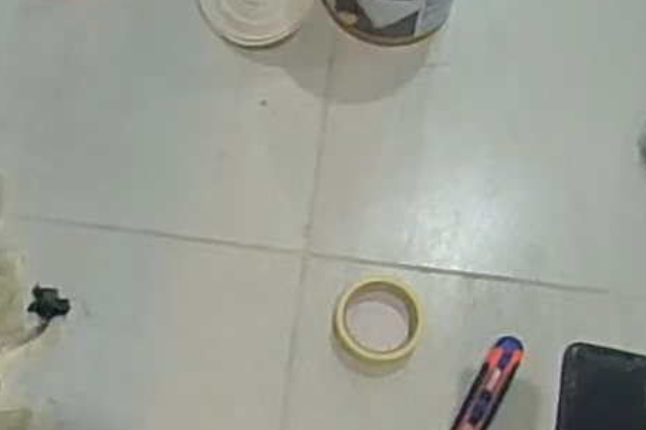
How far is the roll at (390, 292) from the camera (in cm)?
99.5
